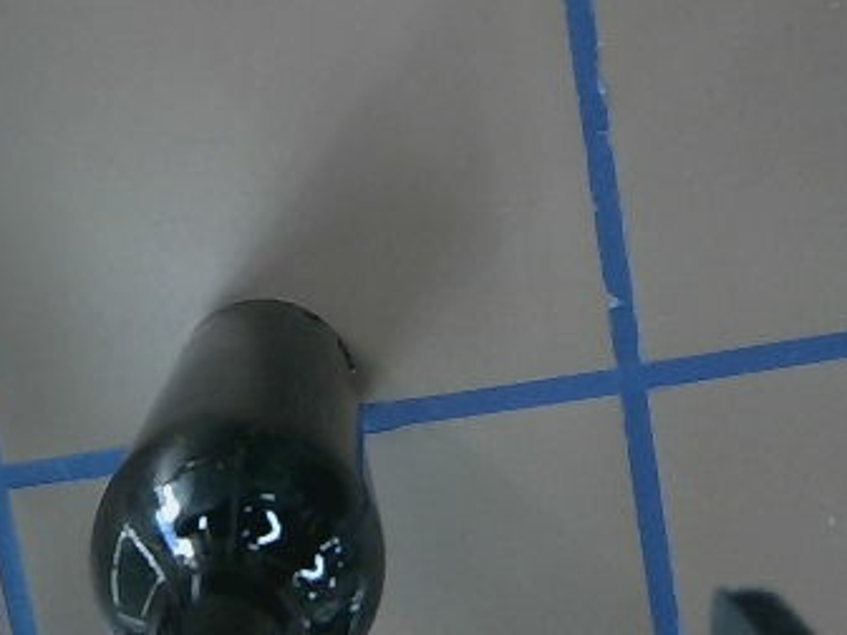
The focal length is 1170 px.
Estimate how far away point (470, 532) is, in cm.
43.0
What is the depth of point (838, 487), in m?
0.419
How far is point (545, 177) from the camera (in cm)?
40.9
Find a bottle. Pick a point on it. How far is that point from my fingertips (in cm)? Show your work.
Where the fingertips would meet: pixel (348, 621), depth ≈ 16.0 cm
Bottle: pixel (235, 532), depth ≈ 24.8 cm
Forward = object depth - fingertip depth = 24.8 - 16.0 = 8.8 cm
Right of the fingertips ≈ -1.8 cm
Down from the fingertips ≈ 1.4 cm
Distance = sqrt(forward^2 + right^2 + down^2) = sqrt(8.8^2 + (-1.8)^2 + 1.4^2) = 9.1 cm
